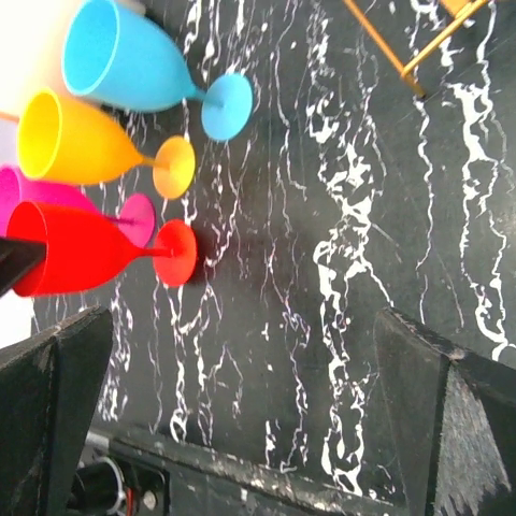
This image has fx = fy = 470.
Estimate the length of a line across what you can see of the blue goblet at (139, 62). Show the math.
Physical size: about 18.4 cm
Edges: (65, 39), (252, 99)
Size in the image = sqrt((252 - 65)^2 + (99 - 39)^2) = 196 px
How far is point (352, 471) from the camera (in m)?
0.394
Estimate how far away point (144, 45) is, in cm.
37.7
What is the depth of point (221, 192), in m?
0.508
